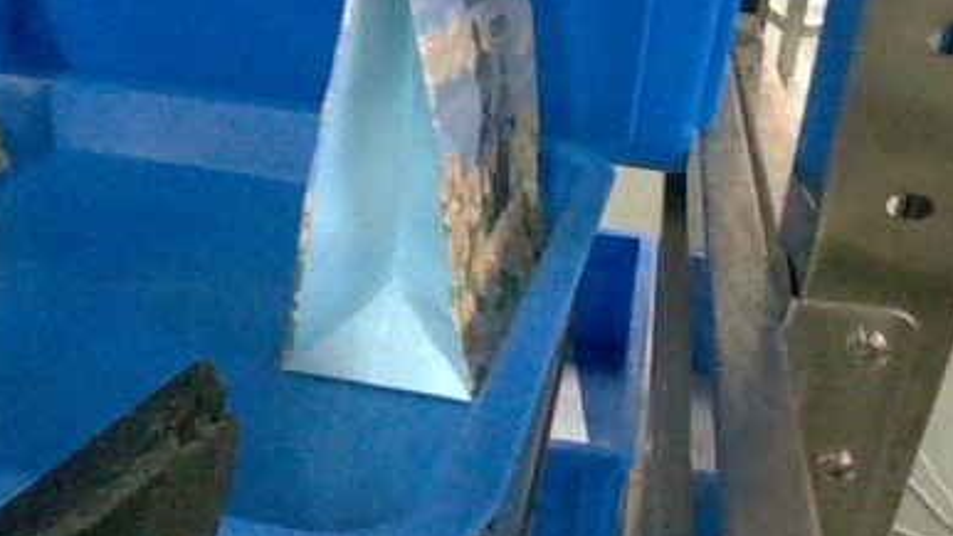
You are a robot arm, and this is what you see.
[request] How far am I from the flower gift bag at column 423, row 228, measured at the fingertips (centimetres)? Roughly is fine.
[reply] 18 centimeters away.
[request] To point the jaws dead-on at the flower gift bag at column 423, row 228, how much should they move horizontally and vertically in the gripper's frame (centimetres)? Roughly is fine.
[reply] Move the gripper 5 centimeters left and 8 centimeters down.
